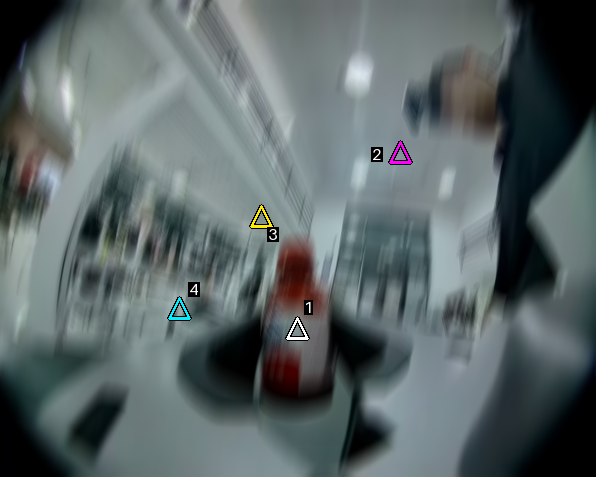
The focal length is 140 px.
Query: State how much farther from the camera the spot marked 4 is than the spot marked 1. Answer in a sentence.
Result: The additional distance from the camera to the spot marked 4, beyond the spot marked 1, is 1.9 feet.
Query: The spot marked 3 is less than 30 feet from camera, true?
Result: yep
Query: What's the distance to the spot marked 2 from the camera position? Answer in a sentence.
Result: Looking through the camera, the spot marked 2 is about 10.6 feet away.
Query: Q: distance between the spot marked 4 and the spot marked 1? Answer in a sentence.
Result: The spot marked 1 lies at a distance from the spot marked 4 of about 3.3 feet.
